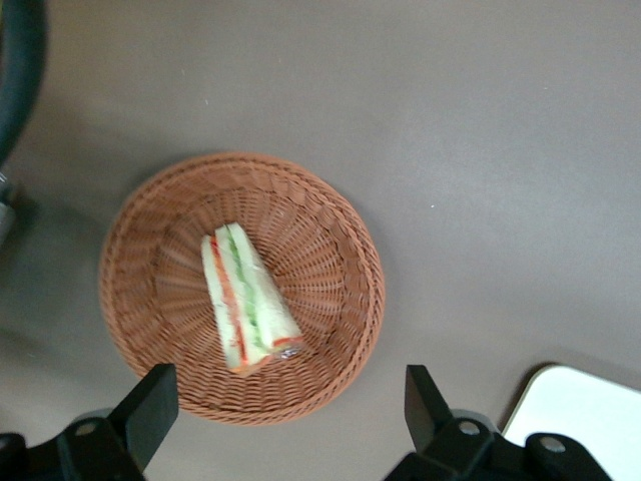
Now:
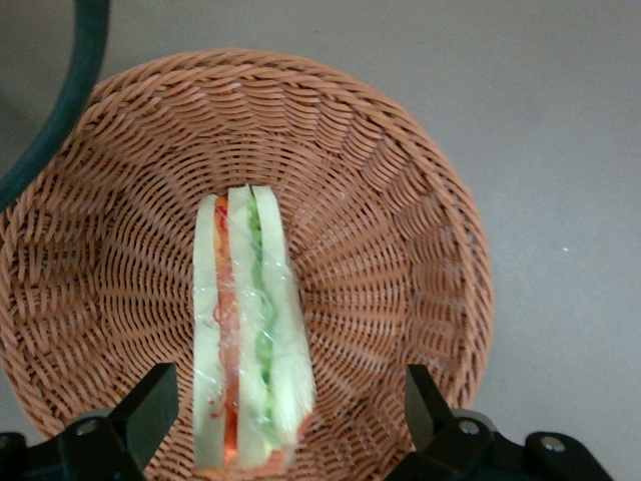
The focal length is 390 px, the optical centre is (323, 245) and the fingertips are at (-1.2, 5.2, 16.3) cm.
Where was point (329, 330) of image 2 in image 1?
[297, 294]
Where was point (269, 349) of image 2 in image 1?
[252, 309]
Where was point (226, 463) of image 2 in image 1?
[243, 365]
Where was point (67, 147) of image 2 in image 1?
[123, 233]
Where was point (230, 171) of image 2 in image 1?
[213, 218]
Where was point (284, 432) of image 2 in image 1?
[267, 344]
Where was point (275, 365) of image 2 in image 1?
[257, 316]
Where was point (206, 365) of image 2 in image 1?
[223, 324]
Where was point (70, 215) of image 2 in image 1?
[134, 269]
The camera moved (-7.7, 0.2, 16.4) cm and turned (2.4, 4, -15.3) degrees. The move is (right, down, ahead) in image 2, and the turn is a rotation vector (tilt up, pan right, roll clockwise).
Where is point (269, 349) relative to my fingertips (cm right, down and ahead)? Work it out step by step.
Match in image 1: (252, 309)
Lens distortion: small
Corrected for the turn = (252, 309) rotated by (-2.4, -4, 15.3) degrees = (206, 302)
Disparity in x = 206 - 269 = -63 px
Pixels from centre = 206 - 323 = -117 px
Depth = (focal length × move right - pixels from centre × move ahead) / disparity = (390 × (-7.7) - (-117) × 16.4) / (-63) = (-3003 - (-1918.8)) / (-63) = -1084.2 / (-63) = 17.2 cm
Right of the camera = (x - centre x) × depth / focal length = (269 - 323) × 17.2 / 390 = -2.4 cm
Down from the camera = (y - centre y) × depth / focal length = (349 - 245) × 17.2 / 390 = 4.6 cm
From the fingertips = (right, down, depth) - fingertips = (-2.4, 4.6, 17.2) - (-1.2, 5.2, 16.3) = (-1.2, -0.6, 0.9) cm
Between the fingers? maybe
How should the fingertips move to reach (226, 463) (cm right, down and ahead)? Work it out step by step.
Match in image 1: (243, 365)
Lens distortion: small
Corrected for the turn = (243, 365) rotated by (-2.4, -4, 15.3) degrees = (181, 355)
Disparity in y = 355 - 463 = -108 px
Pixels from centre = 355 - 245 = 110 px
Depth = (focal length × move down - pixels from centre × move ahead) / disparity = (390 × 0.2 - 110 × 16.4) / (-108) = (78 - 1804) / (-108) = -1726 / (-108) = 16.0 cm
Right of the camera = (x - centre x) × depth / focal length = (226 - 323) × 16.0 / 390 = -4.0 cm
Down from the camera = (y - centre y) × depth / focal length = (463 - 245) × 16.0 / 390 = 8.9 cm
From the fingertips = (right, down, depth) - fingertips = (-4.0, 8.9, 16.0) - (-1.2, 5.2, 16.3) = (-2.8, 3.7, -0.3) cm
Between the fingers? no
